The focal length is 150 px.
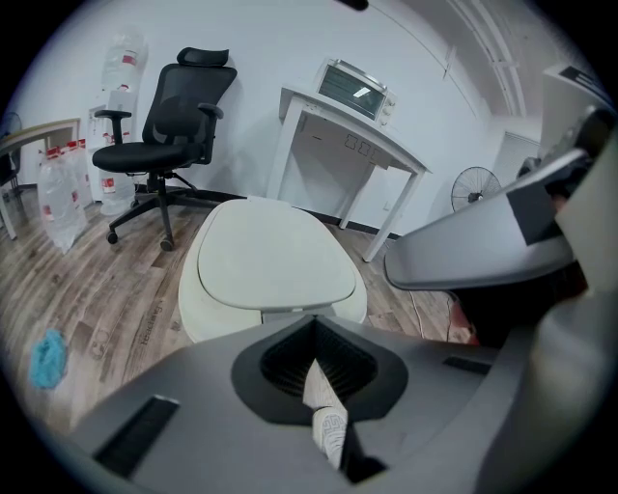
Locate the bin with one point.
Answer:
[275, 256]

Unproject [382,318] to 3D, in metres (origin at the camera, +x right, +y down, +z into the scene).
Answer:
(0.361, 0.375, 0.656)

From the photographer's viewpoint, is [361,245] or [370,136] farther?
[361,245]

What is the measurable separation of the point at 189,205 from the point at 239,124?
0.647 meters

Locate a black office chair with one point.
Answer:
(169, 136)

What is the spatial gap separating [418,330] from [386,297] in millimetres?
274

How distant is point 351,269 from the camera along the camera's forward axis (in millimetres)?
199

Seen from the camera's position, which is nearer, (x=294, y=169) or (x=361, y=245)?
(x=294, y=169)

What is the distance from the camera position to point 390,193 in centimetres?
138.2

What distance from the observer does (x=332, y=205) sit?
132.9 cm

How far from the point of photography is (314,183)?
116.7 centimetres

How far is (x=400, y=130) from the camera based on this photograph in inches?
39.21

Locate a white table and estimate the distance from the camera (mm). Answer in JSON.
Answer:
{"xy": [352, 126], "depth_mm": 499}

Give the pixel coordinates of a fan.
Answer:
[475,188]

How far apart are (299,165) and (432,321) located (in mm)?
1476

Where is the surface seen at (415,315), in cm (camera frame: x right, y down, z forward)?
(64.5, 44.0, 74.5)

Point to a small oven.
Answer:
(356, 90)

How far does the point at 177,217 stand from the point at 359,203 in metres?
1.509

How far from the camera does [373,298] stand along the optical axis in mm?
757

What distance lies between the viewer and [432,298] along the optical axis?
95.7 cm

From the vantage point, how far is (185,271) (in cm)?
11.0

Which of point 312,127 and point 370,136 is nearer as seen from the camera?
point 370,136
